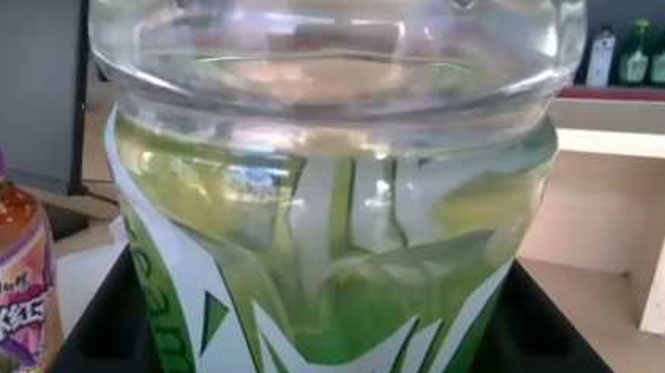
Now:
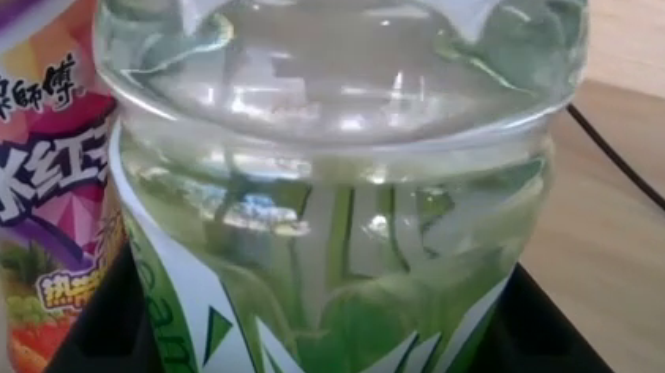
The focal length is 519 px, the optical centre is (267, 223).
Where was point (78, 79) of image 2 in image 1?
[29, 279]
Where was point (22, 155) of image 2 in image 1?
[6, 310]
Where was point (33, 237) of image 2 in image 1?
[10, 350]
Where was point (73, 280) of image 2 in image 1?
[28, 372]
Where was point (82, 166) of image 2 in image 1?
[32, 314]
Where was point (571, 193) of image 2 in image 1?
hidden
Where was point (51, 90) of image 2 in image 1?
[18, 284]
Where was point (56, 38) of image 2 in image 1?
[20, 265]
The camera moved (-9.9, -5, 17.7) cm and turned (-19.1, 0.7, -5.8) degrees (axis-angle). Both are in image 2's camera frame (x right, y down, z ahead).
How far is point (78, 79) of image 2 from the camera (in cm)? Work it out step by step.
Match in image 1: (29, 279)
Lens distortion: small
Corrected for the turn = (29, 279) rotated by (19.1, -0.7, 5.8) degrees = (19, 78)
Shift in x = 19 - 78 = -59 px
Pixels from centre = 19 - 267 = -248 px
Depth = (focal length * move right - pixels from centre * move ahead) / shift = (519 * (-9.9) - (-248) * 17.7) / (-59) = (-5138.1 - (-4389.6)) / (-59) = -748.5 / (-59) = 12.7 cm
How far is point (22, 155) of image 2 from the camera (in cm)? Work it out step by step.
Match in image 1: (6, 310)
Lens distortion: small
Corrected for the turn = (6, 310) rotated by (19.1, -0.7, 5.8) degrees = (-3, 108)
Shift in y = 108 - 155 = -47 px
Pixels from centre = 108 - 223 = -115 px
Depth = (focal length * move down - pixels from centre * move ahead) / shift = (519 * (-5) - (-115) * 17.7) / (-47) = (-2595 - (-2035.5)) / (-47) = -559.5 / (-47) = 11.9 cm
